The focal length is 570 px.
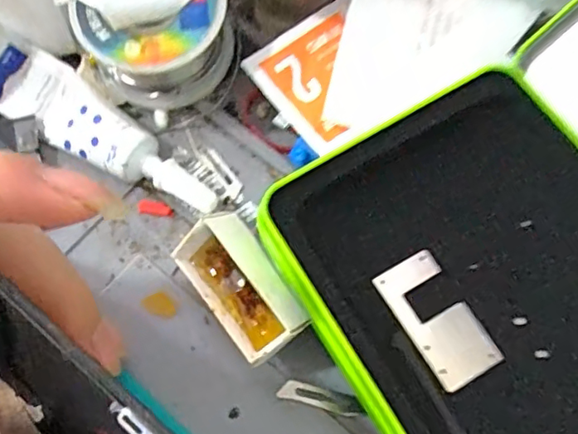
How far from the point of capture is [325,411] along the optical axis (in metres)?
0.188

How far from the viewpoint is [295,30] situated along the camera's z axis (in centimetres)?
21.4

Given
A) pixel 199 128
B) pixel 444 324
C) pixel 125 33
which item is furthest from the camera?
pixel 199 128

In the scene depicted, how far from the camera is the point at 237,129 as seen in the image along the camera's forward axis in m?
0.221

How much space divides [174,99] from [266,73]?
1.50 inches

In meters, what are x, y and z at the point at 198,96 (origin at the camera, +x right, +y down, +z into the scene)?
(-0.035, -0.047, 0.220)

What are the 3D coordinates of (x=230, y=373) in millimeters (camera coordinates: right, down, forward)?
(-20, 52, 190)

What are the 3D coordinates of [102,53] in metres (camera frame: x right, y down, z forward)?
(-0.064, -0.056, 0.193)

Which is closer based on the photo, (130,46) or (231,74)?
(130,46)

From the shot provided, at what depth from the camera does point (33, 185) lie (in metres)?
0.113

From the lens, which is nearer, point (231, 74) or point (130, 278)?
point (130, 278)

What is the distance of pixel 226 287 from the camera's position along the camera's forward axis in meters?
0.191

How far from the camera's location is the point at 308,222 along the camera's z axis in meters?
0.175

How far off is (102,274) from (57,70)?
0.081 m

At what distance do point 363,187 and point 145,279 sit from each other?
8.4 centimetres

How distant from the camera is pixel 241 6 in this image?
23.5 cm

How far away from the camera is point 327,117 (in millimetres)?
204

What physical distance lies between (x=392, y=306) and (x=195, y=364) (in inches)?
2.76

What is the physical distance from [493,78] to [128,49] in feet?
0.405

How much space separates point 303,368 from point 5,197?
0.116 meters

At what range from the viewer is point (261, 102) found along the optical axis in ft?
0.740

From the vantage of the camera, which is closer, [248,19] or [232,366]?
[232,366]

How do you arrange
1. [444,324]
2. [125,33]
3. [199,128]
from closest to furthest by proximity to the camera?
[444,324] → [125,33] → [199,128]
